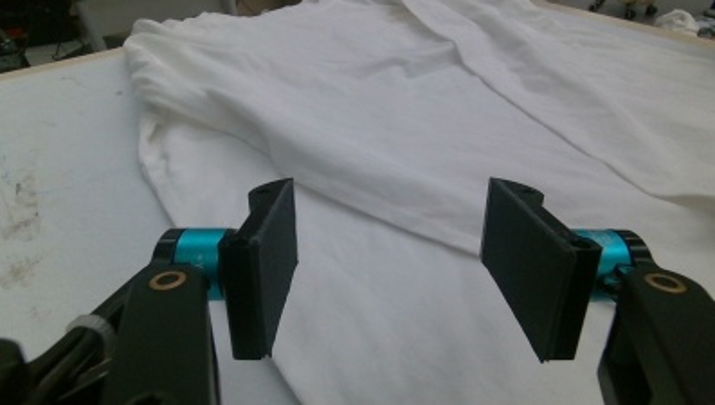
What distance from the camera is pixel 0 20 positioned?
6.518 feet

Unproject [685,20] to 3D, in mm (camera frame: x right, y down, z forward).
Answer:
(1493, -830, 1780)

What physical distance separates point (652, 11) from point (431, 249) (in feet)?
11.126

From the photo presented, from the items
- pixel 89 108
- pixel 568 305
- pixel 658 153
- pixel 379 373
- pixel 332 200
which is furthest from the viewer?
pixel 89 108

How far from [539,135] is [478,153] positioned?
0.182 feet

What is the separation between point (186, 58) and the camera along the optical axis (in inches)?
13.79

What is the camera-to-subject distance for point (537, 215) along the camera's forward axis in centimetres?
8.6

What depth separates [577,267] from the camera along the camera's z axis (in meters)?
0.073

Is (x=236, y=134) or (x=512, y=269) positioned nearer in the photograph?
(x=512, y=269)

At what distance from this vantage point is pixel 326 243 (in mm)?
202

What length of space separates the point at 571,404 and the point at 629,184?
0.159 metres

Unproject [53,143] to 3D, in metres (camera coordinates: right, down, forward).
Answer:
(-0.216, -0.042, 0.275)

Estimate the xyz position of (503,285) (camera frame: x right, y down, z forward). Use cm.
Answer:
(3.7, 2.1, 9.9)

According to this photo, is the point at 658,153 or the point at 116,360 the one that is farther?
the point at 658,153

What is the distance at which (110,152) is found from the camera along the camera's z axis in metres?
0.267

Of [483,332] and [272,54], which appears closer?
[483,332]

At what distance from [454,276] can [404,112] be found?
0.157 metres

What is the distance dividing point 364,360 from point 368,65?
284mm

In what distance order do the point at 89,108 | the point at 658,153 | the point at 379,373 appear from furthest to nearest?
the point at 89,108 > the point at 658,153 > the point at 379,373

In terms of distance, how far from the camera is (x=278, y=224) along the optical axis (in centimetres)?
9.0

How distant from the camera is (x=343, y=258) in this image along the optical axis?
0.642 feet

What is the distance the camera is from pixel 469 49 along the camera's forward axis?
0.397 meters

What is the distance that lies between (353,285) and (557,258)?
4.64 inches
